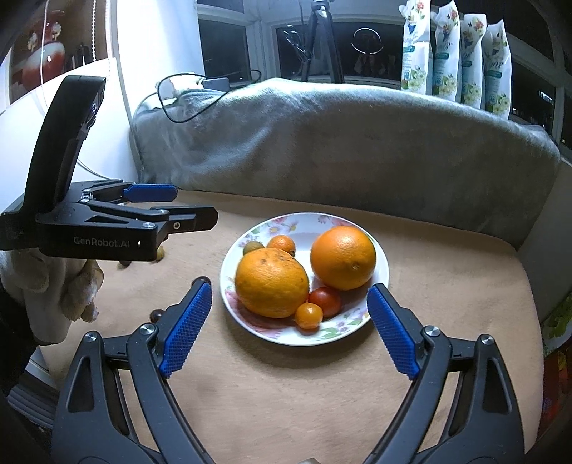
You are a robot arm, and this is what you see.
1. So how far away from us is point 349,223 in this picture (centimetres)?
27.3
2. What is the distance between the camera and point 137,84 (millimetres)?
375
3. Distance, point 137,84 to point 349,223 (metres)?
0.591
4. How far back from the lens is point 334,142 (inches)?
10.2
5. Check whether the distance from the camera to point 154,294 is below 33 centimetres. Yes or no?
yes
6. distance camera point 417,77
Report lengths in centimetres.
28.7
